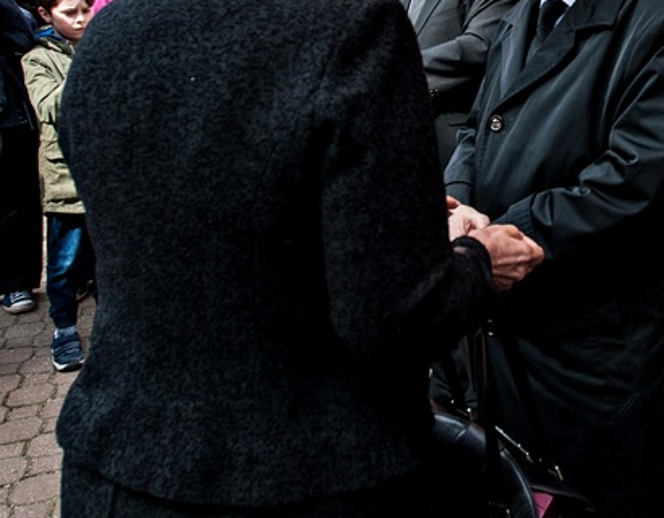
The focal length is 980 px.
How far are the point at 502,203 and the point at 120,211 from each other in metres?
1.20

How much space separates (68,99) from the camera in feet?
4.62

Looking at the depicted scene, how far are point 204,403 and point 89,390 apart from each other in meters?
0.21

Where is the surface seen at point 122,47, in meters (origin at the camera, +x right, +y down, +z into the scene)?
(-0.28, -0.28, 1.32)

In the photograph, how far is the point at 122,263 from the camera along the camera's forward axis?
136 cm

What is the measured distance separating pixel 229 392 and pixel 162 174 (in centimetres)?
29

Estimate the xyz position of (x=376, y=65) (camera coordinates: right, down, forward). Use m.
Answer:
(0.06, -0.25, 1.23)

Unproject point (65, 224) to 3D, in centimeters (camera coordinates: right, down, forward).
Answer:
(-128, -18, 487)

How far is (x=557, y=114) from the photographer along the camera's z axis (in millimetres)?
2195

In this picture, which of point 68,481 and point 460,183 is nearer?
point 68,481

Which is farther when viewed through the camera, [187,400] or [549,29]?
[549,29]

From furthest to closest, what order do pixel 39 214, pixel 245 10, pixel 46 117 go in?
pixel 39 214 → pixel 46 117 → pixel 245 10

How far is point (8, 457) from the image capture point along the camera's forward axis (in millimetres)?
4091

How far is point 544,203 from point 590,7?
19.0 inches

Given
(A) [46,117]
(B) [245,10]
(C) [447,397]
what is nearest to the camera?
(B) [245,10]

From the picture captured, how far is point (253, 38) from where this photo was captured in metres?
1.24

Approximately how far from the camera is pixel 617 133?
2129 mm

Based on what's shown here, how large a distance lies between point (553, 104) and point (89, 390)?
1280 millimetres

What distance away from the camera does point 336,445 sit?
1296 mm

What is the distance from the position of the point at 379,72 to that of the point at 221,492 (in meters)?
0.57

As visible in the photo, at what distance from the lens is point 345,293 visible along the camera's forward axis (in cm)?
125

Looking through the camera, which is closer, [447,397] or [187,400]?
[187,400]

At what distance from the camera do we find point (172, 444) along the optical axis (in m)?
1.31
